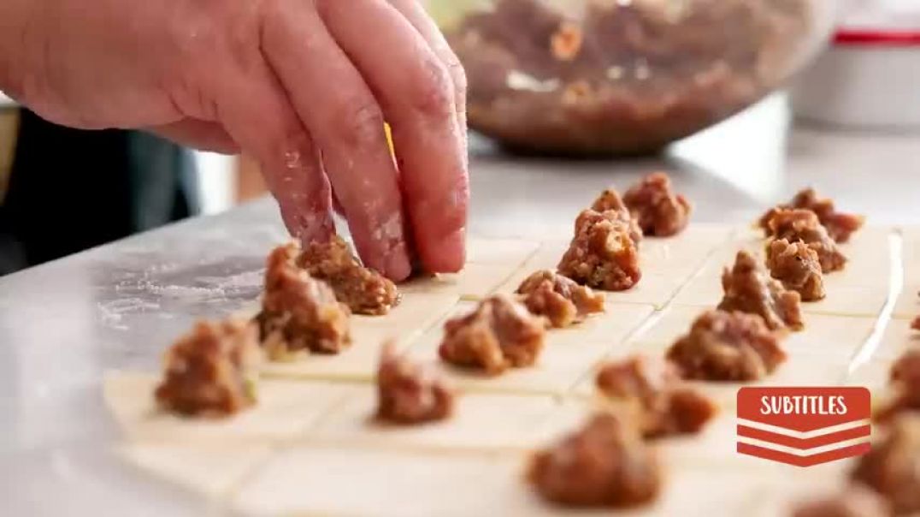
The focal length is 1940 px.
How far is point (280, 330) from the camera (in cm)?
55.1
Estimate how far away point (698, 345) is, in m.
0.526
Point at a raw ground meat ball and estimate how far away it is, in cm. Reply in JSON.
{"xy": [598, 467], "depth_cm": 44.2}
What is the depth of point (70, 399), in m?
0.524
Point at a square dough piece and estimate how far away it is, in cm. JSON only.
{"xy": [240, 428], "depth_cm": 49.0}
